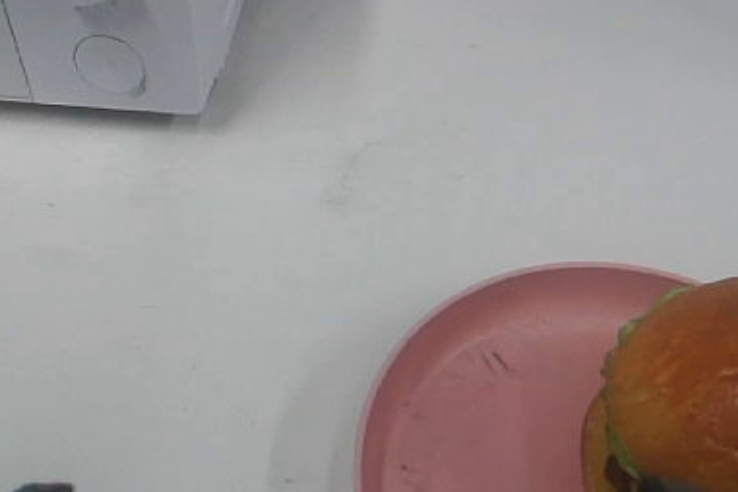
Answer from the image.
(1) With fingers that open to 9 cm, is the round button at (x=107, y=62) too wide for the gripper to close around it?
Solution: no
(2) left or right: which way should the round button move to be centred horizontally in the shot?
Solution: right
